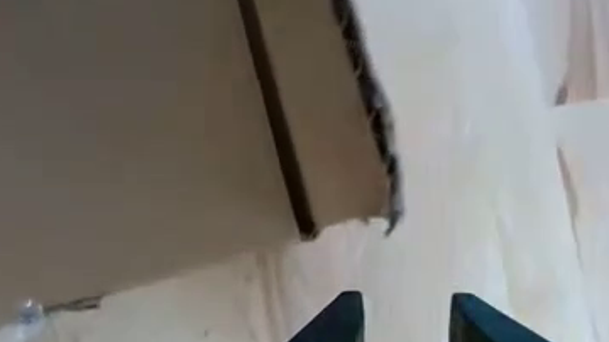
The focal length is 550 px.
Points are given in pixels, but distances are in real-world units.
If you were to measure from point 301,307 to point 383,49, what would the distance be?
0.135 m

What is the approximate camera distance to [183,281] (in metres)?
0.256

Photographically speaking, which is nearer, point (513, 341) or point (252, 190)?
point (513, 341)

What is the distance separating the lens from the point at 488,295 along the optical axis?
0.271 meters

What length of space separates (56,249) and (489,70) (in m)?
0.230

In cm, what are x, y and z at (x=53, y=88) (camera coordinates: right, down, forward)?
(-11.4, -3.7, 26.3)

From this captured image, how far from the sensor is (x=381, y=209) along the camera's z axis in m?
0.271

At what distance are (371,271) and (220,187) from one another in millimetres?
84

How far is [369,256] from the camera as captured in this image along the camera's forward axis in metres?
0.267

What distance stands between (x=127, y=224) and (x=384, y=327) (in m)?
0.132

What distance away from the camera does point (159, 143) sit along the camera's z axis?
264 millimetres

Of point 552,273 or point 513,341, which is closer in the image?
point 513,341

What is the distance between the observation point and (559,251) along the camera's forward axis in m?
0.278

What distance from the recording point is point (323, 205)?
0.880 feet

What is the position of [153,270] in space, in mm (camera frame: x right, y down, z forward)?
(-70, 46, 255)

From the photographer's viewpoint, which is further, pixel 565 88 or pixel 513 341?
pixel 565 88

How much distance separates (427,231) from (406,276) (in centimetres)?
2.5

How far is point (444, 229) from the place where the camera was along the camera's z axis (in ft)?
0.897

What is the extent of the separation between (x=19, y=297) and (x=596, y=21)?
0.324 m

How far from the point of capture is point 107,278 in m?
0.251

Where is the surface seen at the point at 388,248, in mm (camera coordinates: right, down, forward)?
(42, 39, 269)
